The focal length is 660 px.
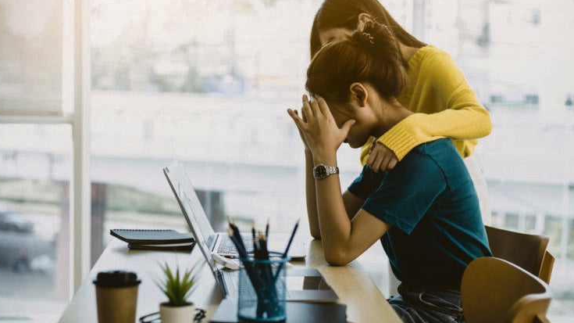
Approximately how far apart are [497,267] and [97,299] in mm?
791

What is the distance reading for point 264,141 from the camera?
11.0ft

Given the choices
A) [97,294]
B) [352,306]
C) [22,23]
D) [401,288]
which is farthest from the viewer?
[22,23]

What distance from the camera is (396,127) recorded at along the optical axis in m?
1.58

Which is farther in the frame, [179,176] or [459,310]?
[179,176]

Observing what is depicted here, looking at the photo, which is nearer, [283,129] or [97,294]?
[97,294]

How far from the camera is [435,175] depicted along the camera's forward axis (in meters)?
1.52

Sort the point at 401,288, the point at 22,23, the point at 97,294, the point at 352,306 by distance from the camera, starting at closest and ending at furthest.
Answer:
1. the point at 97,294
2. the point at 352,306
3. the point at 401,288
4. the point at 22,23

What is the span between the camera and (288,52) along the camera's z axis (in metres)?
3.27

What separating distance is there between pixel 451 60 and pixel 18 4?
2.07 m

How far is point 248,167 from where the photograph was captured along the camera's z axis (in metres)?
3.37

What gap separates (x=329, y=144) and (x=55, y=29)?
199 cm

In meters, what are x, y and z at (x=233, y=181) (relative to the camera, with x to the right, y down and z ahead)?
(-0.27, 0.10, 3.39)

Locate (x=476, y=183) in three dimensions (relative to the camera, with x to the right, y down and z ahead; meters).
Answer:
(0.76, 0.09, 2.65)

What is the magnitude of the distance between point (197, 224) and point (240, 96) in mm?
1682

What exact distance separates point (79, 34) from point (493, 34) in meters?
2.03

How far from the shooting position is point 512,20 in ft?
10.8

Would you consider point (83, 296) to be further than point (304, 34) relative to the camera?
No

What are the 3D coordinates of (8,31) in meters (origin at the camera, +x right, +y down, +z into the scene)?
(-1.30, -0.61, 3.06)

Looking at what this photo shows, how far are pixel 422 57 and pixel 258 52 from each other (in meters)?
1.32

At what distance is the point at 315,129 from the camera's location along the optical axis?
5.36ft

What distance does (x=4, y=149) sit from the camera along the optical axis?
3208 mm

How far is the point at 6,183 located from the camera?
3247 millimetres
